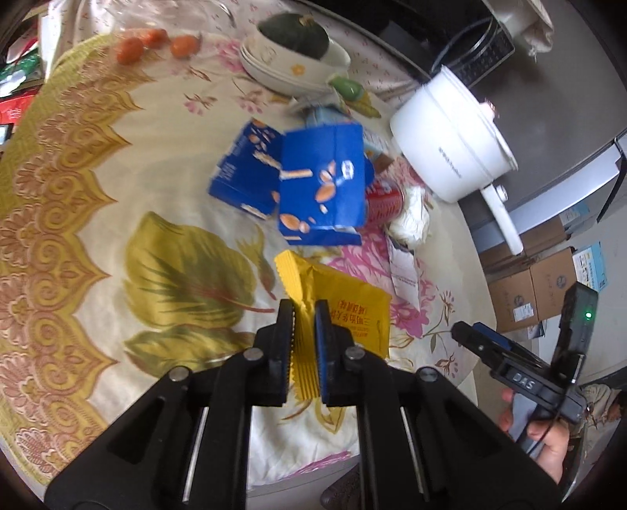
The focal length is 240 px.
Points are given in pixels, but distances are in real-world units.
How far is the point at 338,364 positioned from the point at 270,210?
14.1 centimetres

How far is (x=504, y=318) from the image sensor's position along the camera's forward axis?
3.222ft

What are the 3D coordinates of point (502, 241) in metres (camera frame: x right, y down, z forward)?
(0.505, -0.015, 0.455)

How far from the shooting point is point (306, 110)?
0.279 meters

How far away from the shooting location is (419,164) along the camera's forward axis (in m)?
0.355

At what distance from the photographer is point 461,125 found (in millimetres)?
272

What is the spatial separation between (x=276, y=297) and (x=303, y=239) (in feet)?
0.172

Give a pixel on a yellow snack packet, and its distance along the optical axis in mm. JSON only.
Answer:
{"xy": [353, 314], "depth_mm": 146}

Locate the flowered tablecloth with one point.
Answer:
(78,235)

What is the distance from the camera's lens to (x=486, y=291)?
39.3 centimetres

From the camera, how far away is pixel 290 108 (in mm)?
260

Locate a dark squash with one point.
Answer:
[298, 35]

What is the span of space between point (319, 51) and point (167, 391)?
367 millimetres

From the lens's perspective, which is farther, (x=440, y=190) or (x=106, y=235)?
(x=440, y=190)

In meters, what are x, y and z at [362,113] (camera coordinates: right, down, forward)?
(0.108, -0.241, 0.378)

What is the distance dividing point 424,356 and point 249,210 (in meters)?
0.248

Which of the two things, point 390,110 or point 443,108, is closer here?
point 443,108

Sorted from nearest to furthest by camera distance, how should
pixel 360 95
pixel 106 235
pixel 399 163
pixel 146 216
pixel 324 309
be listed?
pixel 324 309, pixel 106 235, pixel 146 216, pixel 360 95, pixel 399 163

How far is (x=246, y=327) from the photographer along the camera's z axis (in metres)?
0.166

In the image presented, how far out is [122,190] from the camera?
14.9 centimetres
